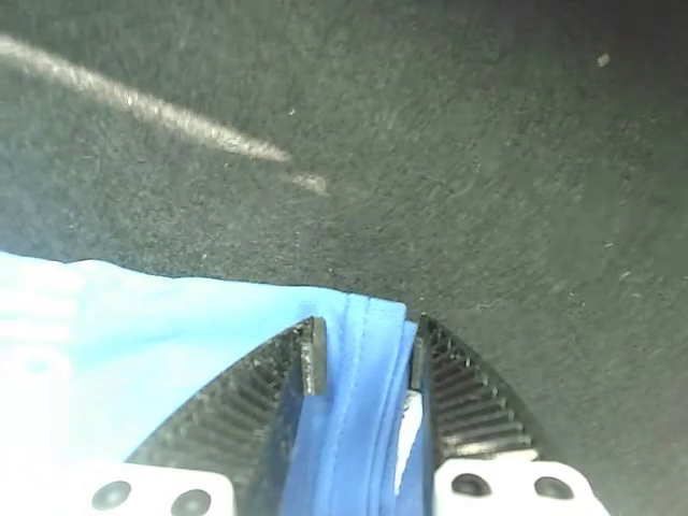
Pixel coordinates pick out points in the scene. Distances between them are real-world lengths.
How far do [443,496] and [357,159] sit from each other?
0.095 m

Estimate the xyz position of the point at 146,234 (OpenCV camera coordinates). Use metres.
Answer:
(-0.057, -0.005, 0.144)

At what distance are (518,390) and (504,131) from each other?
77mm

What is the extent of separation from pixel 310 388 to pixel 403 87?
3.46 inches

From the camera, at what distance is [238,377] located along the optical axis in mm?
105

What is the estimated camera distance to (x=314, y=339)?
0.404 feet

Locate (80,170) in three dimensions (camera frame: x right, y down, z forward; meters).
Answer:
(-0.076, -0.024, 0.143)

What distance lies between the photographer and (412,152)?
0.143 metres

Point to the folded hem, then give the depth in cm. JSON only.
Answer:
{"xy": [361, 430], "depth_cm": 13.2}

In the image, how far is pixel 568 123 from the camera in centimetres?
14.2

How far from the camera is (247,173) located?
143mm

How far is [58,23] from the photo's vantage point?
5.56 inches

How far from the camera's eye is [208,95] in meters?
0.142

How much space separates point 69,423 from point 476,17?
0.158 meters

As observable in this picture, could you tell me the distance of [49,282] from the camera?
134 mm
